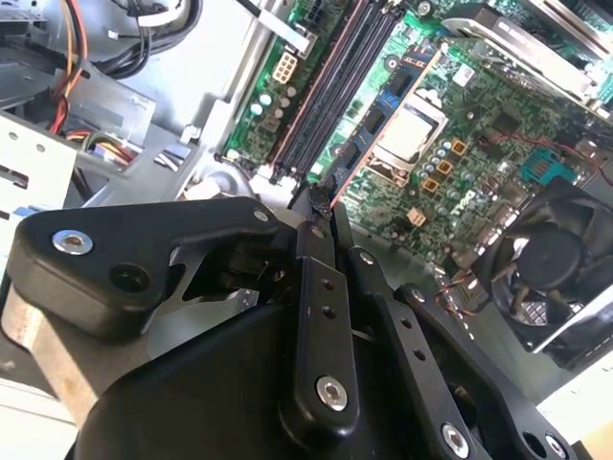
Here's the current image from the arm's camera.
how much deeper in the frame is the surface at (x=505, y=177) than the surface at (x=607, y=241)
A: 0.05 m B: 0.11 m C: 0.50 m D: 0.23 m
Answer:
B
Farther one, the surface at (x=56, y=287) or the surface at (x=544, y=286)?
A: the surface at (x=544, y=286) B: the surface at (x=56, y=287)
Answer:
A
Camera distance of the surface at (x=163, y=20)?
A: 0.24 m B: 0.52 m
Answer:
A
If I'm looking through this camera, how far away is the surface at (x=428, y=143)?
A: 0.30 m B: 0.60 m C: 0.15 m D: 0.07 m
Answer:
A
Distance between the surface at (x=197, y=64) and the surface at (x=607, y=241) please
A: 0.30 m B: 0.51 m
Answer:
A
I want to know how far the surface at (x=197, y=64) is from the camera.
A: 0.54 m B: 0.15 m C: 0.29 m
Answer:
C
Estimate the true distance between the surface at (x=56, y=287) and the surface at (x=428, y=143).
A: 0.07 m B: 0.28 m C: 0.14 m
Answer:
B
